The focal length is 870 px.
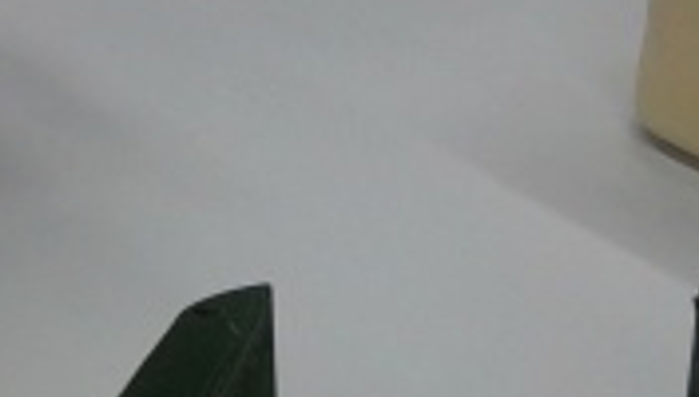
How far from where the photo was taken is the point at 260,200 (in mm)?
291

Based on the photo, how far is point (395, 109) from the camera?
13.00 inches

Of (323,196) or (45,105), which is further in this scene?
(45,105)

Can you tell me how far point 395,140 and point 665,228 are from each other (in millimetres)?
100

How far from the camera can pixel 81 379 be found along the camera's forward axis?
9.23 inches

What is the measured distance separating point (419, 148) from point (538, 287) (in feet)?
0.26

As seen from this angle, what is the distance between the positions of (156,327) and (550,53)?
0.656ft

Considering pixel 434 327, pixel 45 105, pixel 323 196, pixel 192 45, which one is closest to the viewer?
pixel 434 327

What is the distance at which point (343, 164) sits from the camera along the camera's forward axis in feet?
1.00

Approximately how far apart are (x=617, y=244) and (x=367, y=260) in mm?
78

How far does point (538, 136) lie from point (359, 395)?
0.432 ft

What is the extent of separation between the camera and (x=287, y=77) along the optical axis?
354mm

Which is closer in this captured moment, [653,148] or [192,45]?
[653,148]

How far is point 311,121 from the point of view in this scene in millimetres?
327

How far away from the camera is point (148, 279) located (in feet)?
0.87

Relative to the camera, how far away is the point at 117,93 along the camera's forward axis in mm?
352

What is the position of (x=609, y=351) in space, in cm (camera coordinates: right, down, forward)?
(7.1, 4.2, 22.8)

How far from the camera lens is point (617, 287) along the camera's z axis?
0.811 feet

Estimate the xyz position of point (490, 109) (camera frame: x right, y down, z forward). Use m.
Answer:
(0.053, -0.033, 0.326)

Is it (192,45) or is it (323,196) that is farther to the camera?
(192,45)

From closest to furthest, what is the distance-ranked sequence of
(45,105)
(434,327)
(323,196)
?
(434,327)
(323,196)
(45,105)

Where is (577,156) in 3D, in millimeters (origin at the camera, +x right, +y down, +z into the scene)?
(80, -14, 300)
